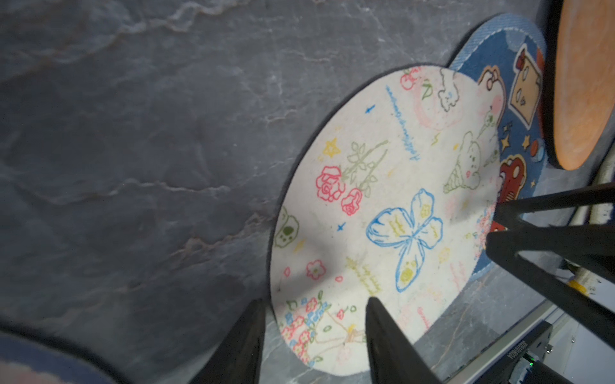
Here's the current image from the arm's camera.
If the centre marker had to be moved to sit on the blue-orange cat coaster at pixel [503, 53], should the marker go right or left? -> right
Which half of the frame is the worse place to drop a tool that must not touch the blue-orange cat coaster at pixel [503, 53], right or left? -> right
